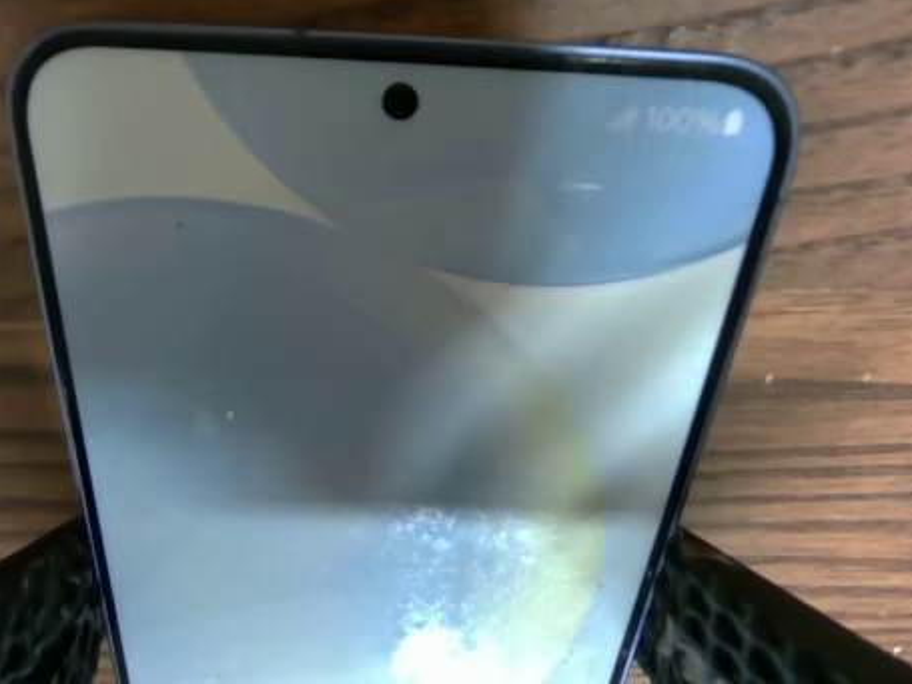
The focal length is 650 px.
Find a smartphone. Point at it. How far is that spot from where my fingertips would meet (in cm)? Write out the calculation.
Where the fingertips would meet: pixel (375, 555), depth: about 9.5 cm
Smartphone: pixel (401, 243), depth: about 6.3 cm
Ahead = object depth - fingertip depth = 6.3 - 9.5 = -3.2 cm
Right of the fingertips: about 0.3 cm
Down from the fingertips: about -4.2 cm
Total distance = sqrt(ahead^2 + right^2 + down^2) = sqrt((-3.2)^2 + 0.3^2 + (-4.2)^2) = 5.3 cm
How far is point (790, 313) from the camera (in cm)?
7.9
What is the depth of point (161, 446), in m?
0.08
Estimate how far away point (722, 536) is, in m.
0.10
